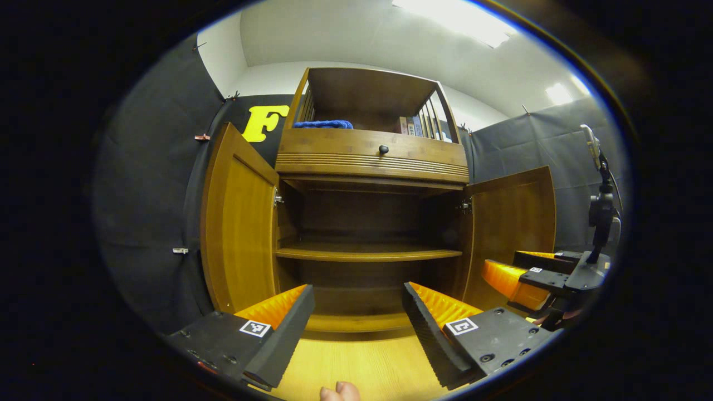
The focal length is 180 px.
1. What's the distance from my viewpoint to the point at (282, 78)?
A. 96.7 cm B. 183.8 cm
A
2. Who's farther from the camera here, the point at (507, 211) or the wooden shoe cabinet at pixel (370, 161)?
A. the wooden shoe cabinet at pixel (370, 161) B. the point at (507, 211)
A
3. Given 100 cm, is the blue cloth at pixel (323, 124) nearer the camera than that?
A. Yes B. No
A
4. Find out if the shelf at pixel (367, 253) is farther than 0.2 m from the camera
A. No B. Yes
B
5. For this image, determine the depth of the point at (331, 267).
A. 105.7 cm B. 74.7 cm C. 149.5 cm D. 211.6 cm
B
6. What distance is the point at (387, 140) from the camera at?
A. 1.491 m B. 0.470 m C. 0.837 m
B
